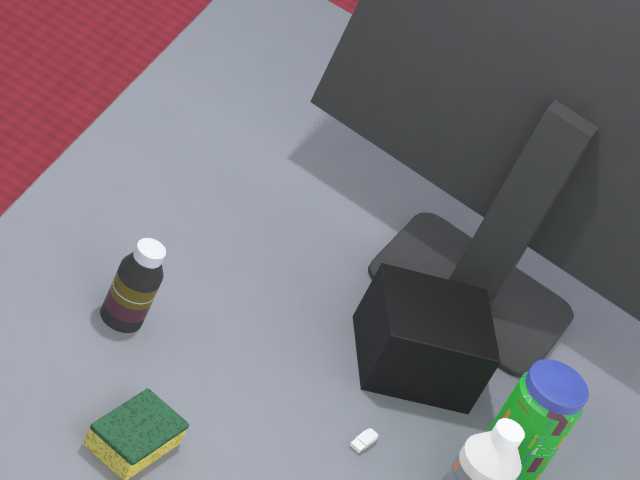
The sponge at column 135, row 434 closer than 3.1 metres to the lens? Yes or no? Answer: Yes
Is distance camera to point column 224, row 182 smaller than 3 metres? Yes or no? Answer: Yes
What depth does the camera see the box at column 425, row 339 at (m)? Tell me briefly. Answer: 2.10 metres.
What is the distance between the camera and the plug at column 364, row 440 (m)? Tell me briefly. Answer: Maybe 2.06 metres.
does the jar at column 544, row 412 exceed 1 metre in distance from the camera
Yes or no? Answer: Yes
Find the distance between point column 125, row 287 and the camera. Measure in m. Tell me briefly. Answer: 2.02 metres or so.
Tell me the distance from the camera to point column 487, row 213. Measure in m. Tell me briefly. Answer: Approximately 2.23 metres.
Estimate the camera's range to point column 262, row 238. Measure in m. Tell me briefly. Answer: Somewhere near 2.26 metres.
